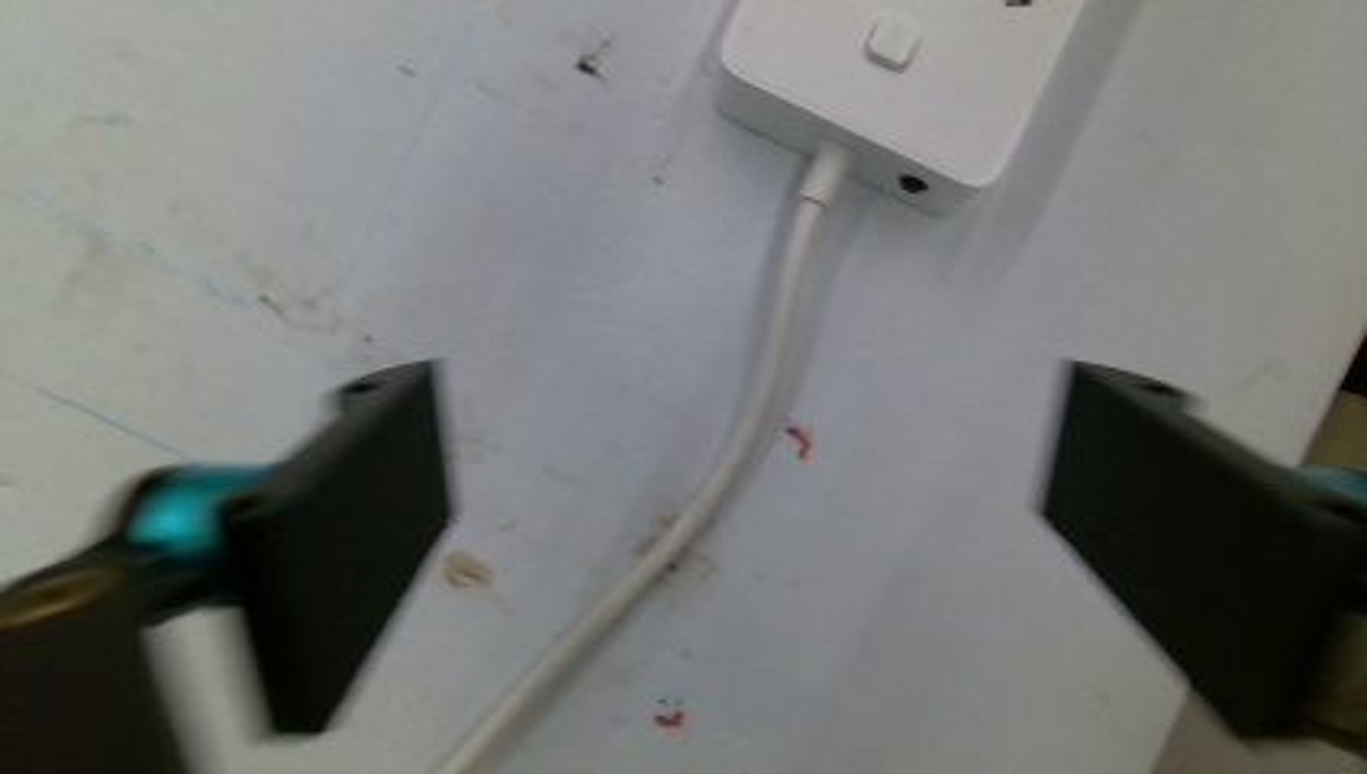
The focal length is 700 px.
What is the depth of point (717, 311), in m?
0.221
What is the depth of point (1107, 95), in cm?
22.0
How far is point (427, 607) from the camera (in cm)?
22.2
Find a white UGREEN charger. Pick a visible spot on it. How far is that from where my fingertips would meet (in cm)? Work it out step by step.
Where the fingertips would meet: pixel (743, 433), depth ≈ 11.4 cm
White UGREEN charger: pixel (904, 79), depth ≈ 19.2 cm
Forward = object depth − fingertip depth = 19.2 − 11.4 = 7.8 cm
Right of the fingertips ≈ 5.1 cm
Down from the fingertips ≈ -9.2 cm
Distance = √(forward² + right² + down²) = √(7.8² + 5.1² + (-9.2)²) = 13.1 cm
